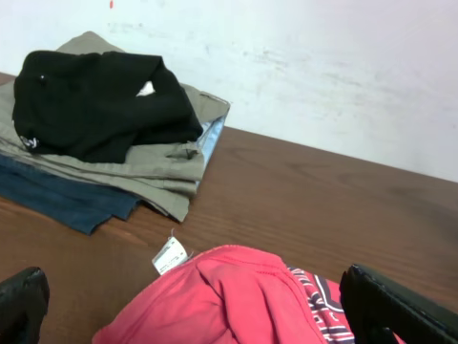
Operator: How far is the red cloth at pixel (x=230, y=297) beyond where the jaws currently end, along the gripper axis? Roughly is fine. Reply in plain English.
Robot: The axial distance from the jaws to the red cloth at pixel (x=230, y=297) is 10 cm.
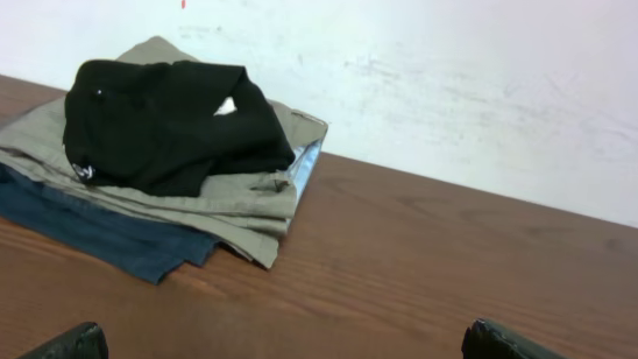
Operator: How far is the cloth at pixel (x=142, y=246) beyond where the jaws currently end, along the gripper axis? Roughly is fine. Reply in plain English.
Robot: The axial distance from the jaws to the cloth at pixel (x=142, y=246) is 21 cm.
